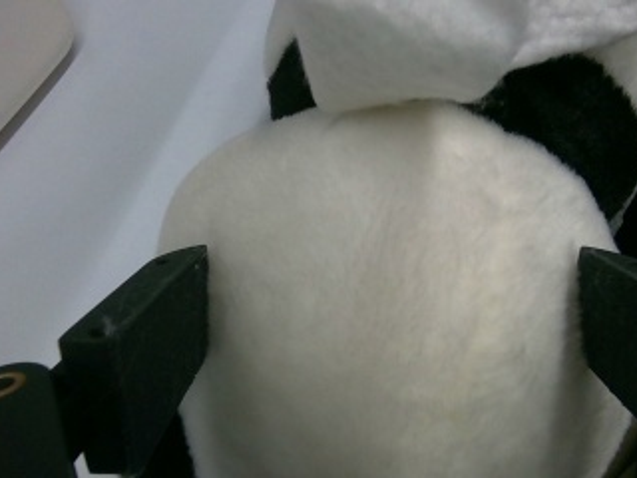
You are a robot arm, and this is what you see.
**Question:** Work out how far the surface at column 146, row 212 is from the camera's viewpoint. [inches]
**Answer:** 8.8 inches

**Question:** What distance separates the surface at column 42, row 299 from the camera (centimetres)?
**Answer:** 20.4 centimetres

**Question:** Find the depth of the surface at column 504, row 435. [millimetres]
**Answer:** 77 millimetres

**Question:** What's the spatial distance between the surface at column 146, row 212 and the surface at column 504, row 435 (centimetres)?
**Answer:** 19.7 centimetres

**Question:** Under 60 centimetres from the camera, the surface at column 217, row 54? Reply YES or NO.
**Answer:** YES

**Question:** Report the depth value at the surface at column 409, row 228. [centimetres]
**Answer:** 8.3 centimetres

